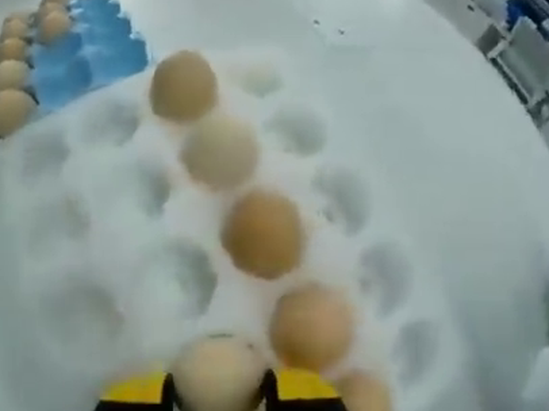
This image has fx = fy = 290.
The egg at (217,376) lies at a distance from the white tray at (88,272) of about 8.1 centimetres.
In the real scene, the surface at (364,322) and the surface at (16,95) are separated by 26.9 centimetres, point to point.
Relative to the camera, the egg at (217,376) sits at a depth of 9.0 centimetres.
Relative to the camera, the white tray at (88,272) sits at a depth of 11.4 centimetres.
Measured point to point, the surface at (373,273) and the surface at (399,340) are 4.4 centimetres apart.
